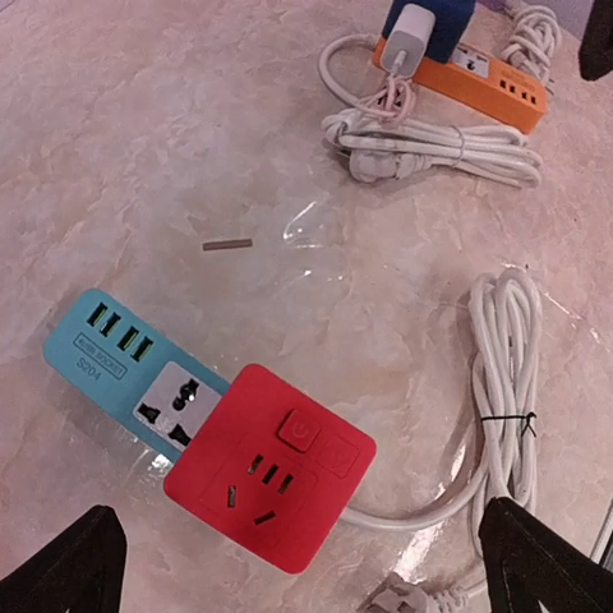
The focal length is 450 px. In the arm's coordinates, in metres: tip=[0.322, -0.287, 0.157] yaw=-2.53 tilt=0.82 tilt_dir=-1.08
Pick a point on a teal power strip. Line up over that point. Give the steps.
Teal power strip: pixel (116, 353)
Going straight down, the gripper lands at: (279, 510)
Offset right in the picture ≈ -0.076 m
Offset up in the picture ≈ 0.069 m
Picture right, in the arm's axes = (cos(yaw), sin(yaw)) = (cos(-2.53), sin(-2.53)) = (-0.819, -0.574)
Picture up, in the arm's axes = (-sin(yaw), cos(yaw)) = (0.574, -0.819)
Move = offset right · picture right + offset up · picture up = -0.076 · (-0.819, -0.574) + 0.069 · (0.574, -0.819) = (0.102, -0.013) m
New position = tip + move = (0.322, -0.287) + (0.102, -0.013) = (0.424, -0.300) m
Length of the move = √(0.102² + (-0.013)²) = 0.103 m
Lined up already (within 0.02 m)? 0.103 ≥ 0.02, so no
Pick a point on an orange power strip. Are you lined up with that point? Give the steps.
Orange power strip: pixel (485, 75)
Going straight down, the gripper lands at: (279, 510)
Offset right in the picture ≈ 0.182 m
Offset up in the picture ≈ 0.311 m
Picture right, in the arm's axes = (cos(yaw), sin(yaw)) = (cos(-2.53), sin(-2.53)) = (-0.819, -0.574)
Picture up, in the arm's axes = (-sin(yaw), cos(yaw)) = (0.574, -0.819)
Move = offset right · picture right + offset up · picture up = 0.182 · (-0.819, -0.574) + 0.311 · (0.574, -0.819) = (0.029, -0.359) m
New position = tip + move = (0.322, -0.287) + (0.029, -0.359) = (0.351, -0.646) m
Length of the move = √(0.029² + (-0.359)²) = 0.360 m
Lined up (within 0.02 m)? 0.360 ≥ 0.02, so no
